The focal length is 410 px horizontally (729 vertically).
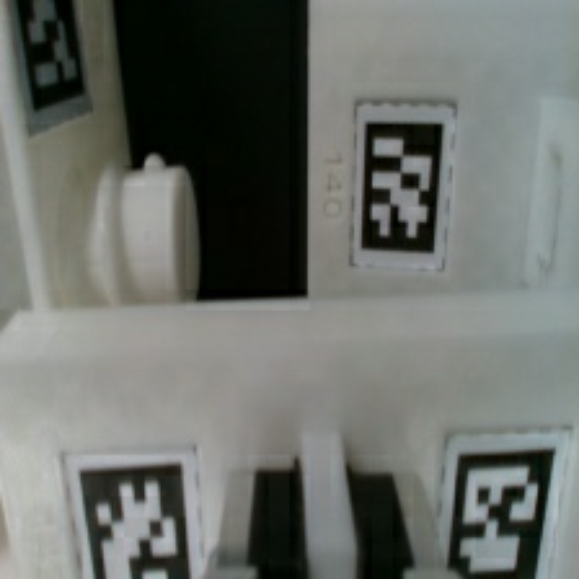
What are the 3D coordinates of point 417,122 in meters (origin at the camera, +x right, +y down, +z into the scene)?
(0.032, -0.024, 0.106)

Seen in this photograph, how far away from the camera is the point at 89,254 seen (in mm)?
130

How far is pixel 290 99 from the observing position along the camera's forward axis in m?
0.128

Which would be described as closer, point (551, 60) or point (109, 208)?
point (551, 60)

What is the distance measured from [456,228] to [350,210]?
0.094ft

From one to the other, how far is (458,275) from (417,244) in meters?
0.013

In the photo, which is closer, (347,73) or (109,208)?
(347,73)

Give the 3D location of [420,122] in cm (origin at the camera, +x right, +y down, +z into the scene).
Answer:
(3.3, -2.4, 10.6)

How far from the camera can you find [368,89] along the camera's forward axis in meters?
0.106

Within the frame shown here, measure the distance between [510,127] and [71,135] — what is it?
128mm

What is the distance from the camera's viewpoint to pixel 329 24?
4.08 inches

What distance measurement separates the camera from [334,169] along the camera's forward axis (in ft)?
0.362

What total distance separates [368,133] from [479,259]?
3.7 centimetres

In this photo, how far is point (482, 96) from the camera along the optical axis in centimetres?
10.4

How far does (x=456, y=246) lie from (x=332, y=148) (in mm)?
37

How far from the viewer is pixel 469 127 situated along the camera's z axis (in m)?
0.106

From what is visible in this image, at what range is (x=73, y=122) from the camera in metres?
0.130

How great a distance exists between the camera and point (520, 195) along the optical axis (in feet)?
0.354

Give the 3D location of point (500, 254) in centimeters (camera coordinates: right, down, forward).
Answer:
(5.6, -0.5, 11.1)

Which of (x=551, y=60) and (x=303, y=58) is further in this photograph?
(x=303, y=58)
